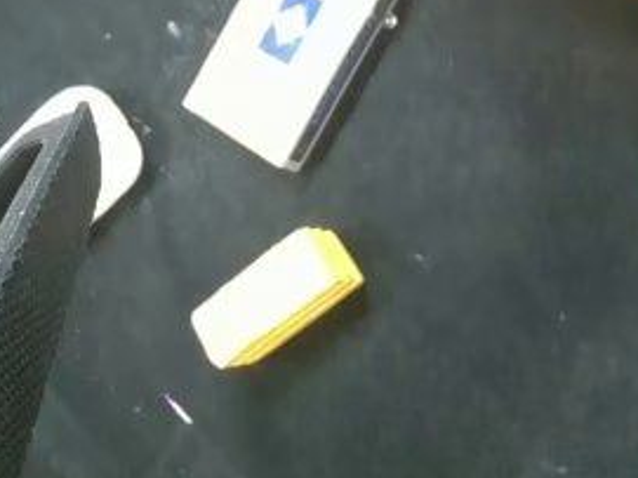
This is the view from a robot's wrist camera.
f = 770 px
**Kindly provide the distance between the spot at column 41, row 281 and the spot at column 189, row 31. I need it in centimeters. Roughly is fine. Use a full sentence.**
The distance from the spot at column 41, row 281 to the spot at column 189, row 31 is 30 centimeters.

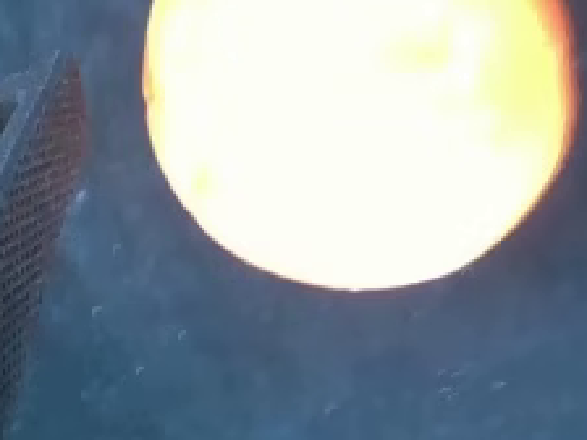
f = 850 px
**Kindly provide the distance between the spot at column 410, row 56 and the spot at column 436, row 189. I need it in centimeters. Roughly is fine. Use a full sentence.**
The distance from the spot at column 410, row 56 to the spot at column 436, row 189 is 2 centimeters.

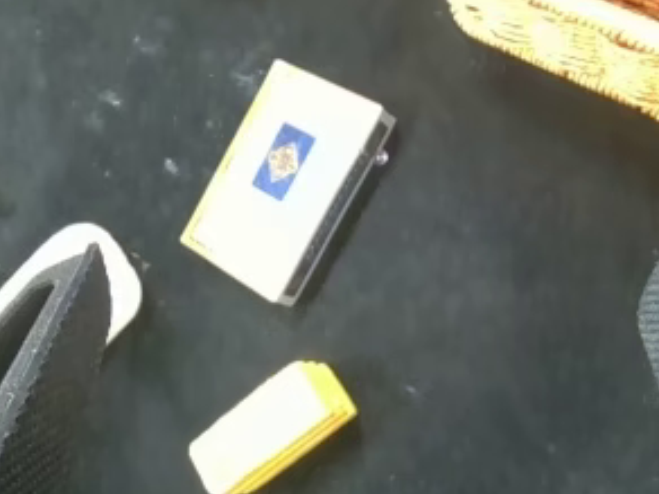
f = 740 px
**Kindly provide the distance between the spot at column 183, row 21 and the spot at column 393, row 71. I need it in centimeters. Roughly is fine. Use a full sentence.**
The distance from the spot at column 183, row 21 to the spot at column 393, row 71 is 13 centimeters.

